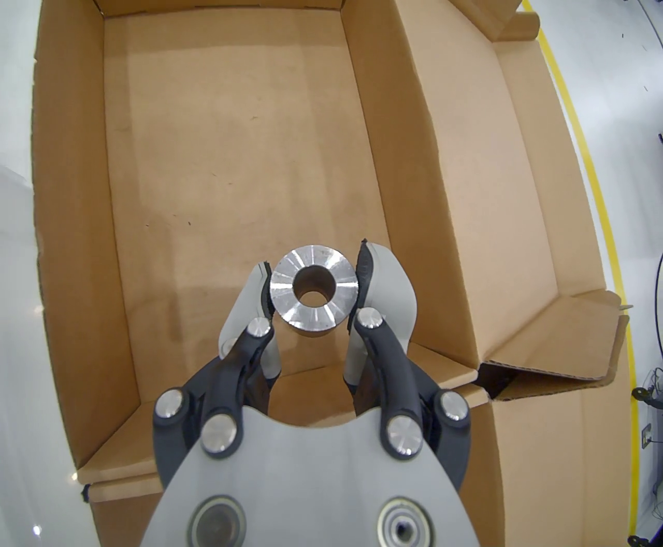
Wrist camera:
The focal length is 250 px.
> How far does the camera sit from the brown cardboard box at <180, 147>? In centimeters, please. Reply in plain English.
About 18.2 centimetres from the camera.
